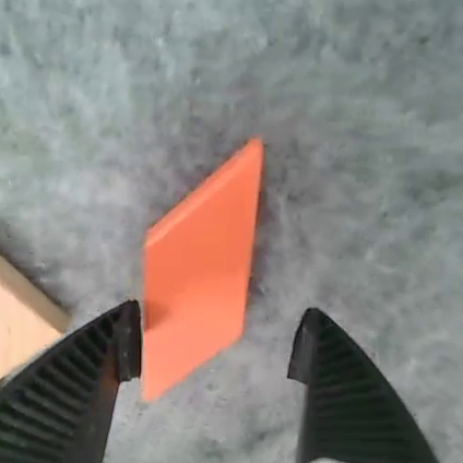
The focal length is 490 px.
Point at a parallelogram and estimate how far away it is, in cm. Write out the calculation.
Pixel: (203, 274)
Opposite edges: (143, 262), (251, 275)
Span in pixels = sqrt((251 - 143)**2 + (275 - 262)**2) = 109 px
Actual span ~ 2.6 cm
Distance from the camera = focal length * actual span / span in pixels = 490 * 2.6 / 109 = 11.7 cm
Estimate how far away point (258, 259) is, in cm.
12.9
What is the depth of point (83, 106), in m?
0.114
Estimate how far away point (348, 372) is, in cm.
10.0
